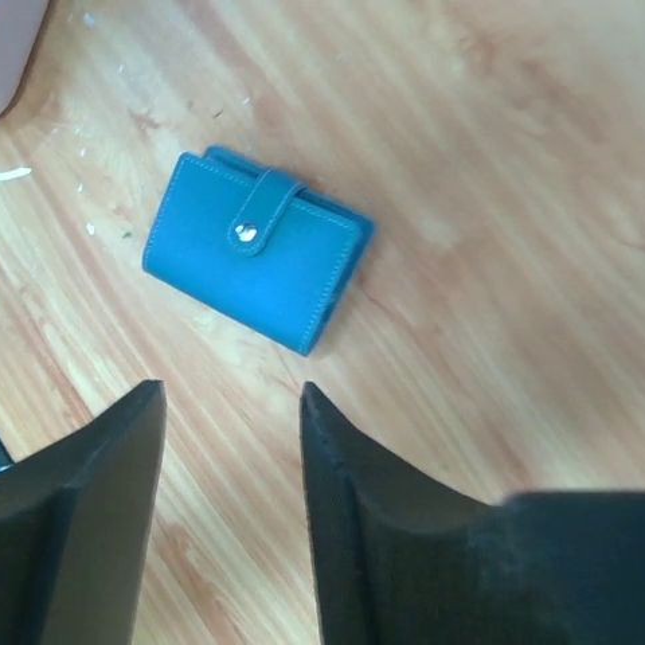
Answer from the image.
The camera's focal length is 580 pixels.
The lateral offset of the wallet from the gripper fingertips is 0.9cm right.
